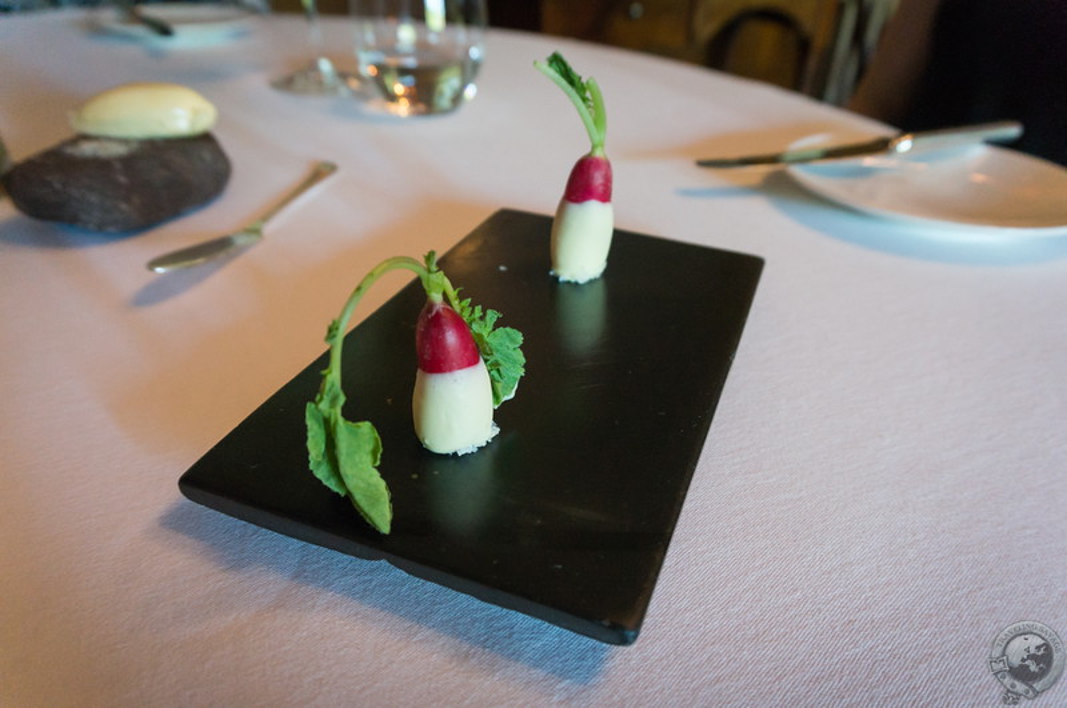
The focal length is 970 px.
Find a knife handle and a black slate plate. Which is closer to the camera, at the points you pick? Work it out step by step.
Knife handle: at (959, 136), depth ≈ 53.0 cm
Black slate plate: at (551, 442), depth ≈ 32.9 cm
Compare the depths: 32.9 < 53.0
Answer: black slate plate
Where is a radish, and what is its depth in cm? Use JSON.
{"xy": [438, 395], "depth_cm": 31.4}
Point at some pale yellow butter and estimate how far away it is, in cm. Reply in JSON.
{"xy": [146, 112], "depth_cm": 48.6}
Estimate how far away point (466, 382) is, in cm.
31.6
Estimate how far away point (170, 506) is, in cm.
32.4
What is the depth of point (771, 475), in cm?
34.3
